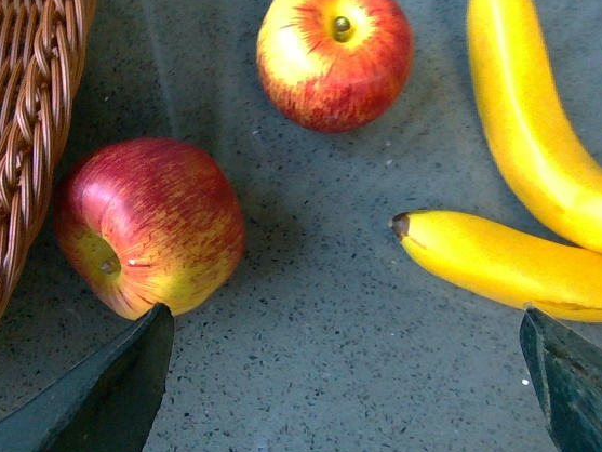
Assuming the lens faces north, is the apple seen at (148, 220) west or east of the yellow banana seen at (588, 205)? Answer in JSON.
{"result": "west"}

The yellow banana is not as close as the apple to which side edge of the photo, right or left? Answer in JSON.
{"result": "left"}

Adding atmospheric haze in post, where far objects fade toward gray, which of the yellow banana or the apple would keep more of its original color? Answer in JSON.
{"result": "the apple"}

